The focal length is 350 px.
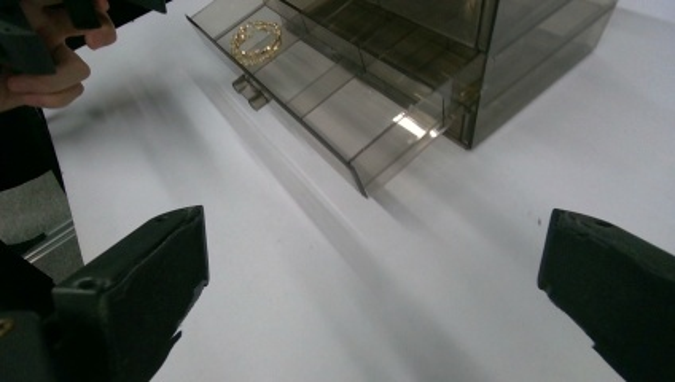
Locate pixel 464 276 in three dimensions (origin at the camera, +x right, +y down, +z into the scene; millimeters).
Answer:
(66, 44, 180)

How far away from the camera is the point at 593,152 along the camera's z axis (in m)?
0.203

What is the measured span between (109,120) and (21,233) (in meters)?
1.340

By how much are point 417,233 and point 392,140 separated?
0.193 feet

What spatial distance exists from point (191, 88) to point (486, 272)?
301 mm

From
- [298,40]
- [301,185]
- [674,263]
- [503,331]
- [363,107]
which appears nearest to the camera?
[674,263]

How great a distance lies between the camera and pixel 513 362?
0.155m

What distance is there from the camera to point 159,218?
0.080m

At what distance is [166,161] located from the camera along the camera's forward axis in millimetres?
282

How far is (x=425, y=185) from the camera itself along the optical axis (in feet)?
0.706

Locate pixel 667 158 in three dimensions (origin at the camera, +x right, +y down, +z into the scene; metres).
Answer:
(0.183, -0.018, 0.191)

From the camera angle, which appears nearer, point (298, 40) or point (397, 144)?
point (397, 144)

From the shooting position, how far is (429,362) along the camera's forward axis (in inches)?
6.38

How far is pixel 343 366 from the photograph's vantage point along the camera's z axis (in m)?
0.170

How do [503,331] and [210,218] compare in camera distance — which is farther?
[210,218]

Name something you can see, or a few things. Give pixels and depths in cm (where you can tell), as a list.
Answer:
- drawer (343,96): 27.6 cm
- bracelet (257,37)

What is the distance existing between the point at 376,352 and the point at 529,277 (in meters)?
0.085

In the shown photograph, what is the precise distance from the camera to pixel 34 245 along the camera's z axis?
1.196m
